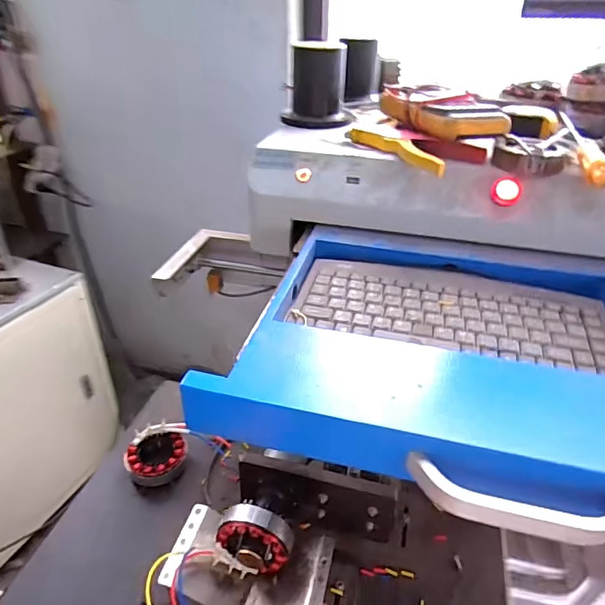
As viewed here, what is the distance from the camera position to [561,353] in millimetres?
420

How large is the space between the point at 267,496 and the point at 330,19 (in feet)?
4.065

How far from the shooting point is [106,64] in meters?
1.512

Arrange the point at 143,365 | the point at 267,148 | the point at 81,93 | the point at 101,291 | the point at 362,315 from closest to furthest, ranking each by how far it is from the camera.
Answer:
the point at 362,315
the point at 267,148
the point at 81,93
the point at 101,291
the point at 143,365

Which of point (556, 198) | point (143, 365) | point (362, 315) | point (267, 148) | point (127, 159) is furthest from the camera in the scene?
point (143, 365)

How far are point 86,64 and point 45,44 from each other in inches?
4.86

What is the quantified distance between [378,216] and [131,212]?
1601 mm

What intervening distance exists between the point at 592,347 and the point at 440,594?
1.166 feet

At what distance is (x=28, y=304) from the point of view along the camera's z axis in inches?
46.96

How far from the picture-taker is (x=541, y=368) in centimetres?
40.5

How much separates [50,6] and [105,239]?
0.799 m

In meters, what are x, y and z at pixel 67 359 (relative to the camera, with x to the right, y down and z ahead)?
(-0.660, 0.159, 1.344)

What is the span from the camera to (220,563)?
1.801ft

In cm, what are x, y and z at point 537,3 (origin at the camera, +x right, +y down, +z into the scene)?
(29.1, -37.0, 59.3)

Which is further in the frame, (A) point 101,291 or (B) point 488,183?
(A) point 101,291

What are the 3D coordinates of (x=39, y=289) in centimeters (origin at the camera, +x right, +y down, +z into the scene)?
(-68.2, -3.3, 124.1)

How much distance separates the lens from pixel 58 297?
1.269 meters

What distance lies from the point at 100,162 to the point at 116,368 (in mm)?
784

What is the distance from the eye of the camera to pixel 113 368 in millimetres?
1885

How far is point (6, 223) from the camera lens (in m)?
1.602

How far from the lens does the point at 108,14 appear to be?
1.387 meters

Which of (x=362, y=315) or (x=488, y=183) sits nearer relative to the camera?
(x=362, y=315)

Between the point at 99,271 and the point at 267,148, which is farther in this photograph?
the point at 99,271
